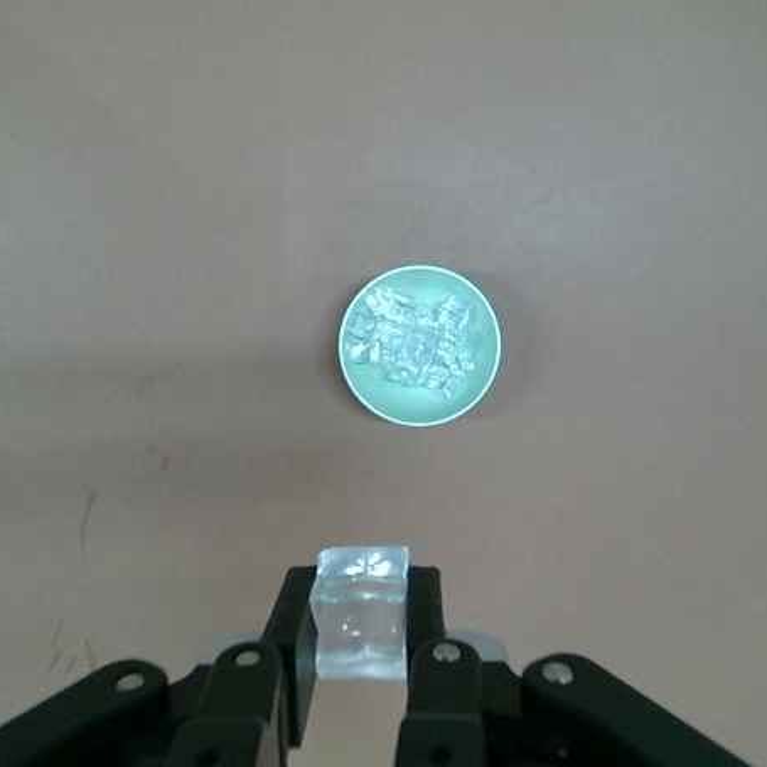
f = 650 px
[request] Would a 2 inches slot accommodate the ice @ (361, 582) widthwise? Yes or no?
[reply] yes
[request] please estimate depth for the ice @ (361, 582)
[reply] roughly 5.5 inches
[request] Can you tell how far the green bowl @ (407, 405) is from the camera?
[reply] roughly 22.7 inches
